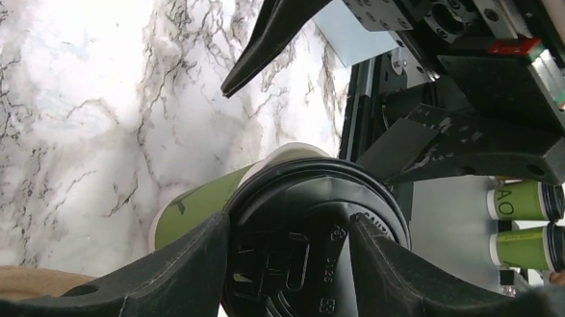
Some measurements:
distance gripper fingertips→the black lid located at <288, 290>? That's about 3 cm.
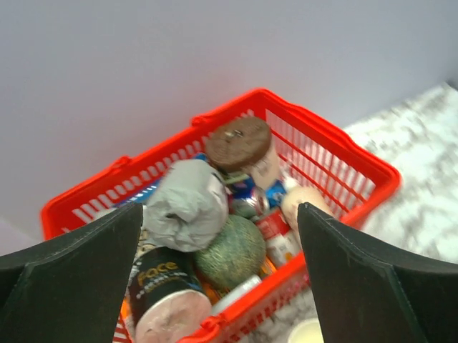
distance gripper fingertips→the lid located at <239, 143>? That's about 34 cm.
